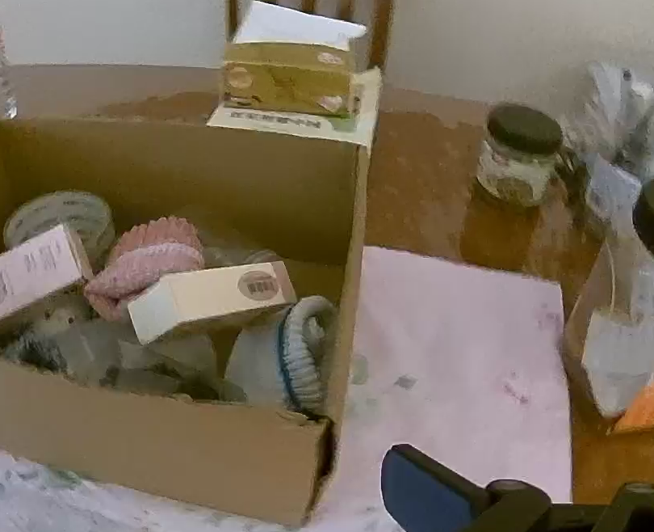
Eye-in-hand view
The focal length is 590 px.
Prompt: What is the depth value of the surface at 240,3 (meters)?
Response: 1.265 m.

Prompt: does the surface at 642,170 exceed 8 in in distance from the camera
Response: Yes.

